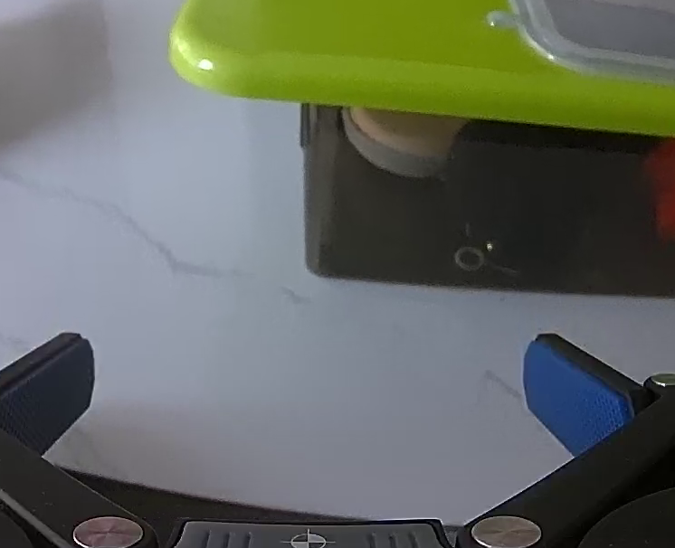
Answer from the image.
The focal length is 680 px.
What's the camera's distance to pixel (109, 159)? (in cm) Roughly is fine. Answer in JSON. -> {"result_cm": 50}
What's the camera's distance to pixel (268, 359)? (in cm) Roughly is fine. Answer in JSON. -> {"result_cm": 39}
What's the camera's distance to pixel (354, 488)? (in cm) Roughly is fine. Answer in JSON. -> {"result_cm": 34}
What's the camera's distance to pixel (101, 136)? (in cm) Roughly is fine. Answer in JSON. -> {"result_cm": 52}
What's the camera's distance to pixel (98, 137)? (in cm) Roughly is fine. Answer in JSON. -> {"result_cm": 52}
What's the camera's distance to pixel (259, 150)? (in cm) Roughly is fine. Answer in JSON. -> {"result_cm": 52}
